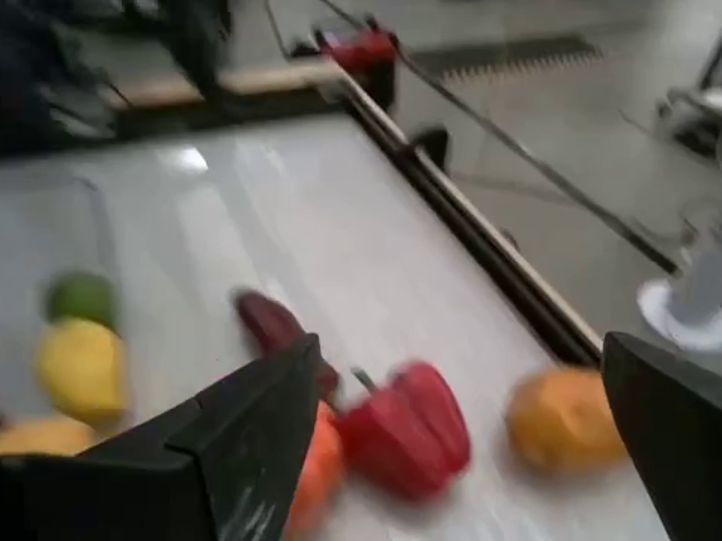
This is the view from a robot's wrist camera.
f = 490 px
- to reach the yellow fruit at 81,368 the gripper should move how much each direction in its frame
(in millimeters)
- left: 207mm, down: 98mm, forward: 153mm
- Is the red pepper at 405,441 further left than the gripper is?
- yes
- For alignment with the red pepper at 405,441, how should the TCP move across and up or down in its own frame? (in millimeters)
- left: 16mm, down: 125mm
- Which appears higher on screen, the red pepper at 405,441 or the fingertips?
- the fingertips
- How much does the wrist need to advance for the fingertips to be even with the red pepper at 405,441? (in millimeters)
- about 124mm
